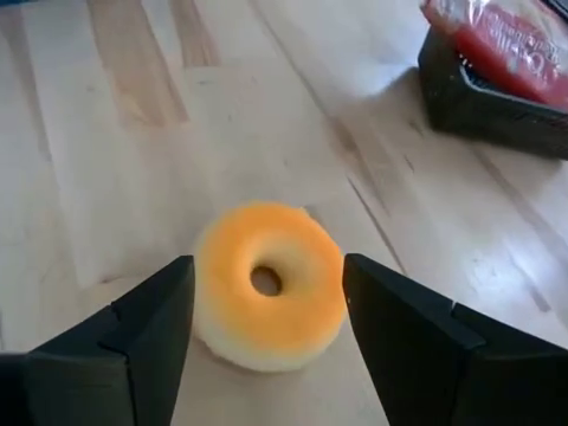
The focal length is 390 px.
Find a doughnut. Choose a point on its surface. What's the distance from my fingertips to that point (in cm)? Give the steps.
Where the fingertips would meet: pixel (280, 277), depth ≈ 10.9 cm
Doughnut: pixel (269, 331), depth ≈ 16.7 cm
Ahead = object depth - fingertip depth = 16.7 - 10.9 = 5.8 cm
Right of the fingertips ≈ 0.1 cm
Down from the fingertips ≈ 3.3 cm
Straight-line distance = √(ahead² + right² + down²) = √(5.8² + 0.1² + 3.3²) = 6.7 cm
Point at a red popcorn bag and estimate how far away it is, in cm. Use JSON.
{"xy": [525, 52], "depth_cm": 27.3}
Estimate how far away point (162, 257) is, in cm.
20.2
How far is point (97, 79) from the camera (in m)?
0.254
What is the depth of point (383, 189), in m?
0.260
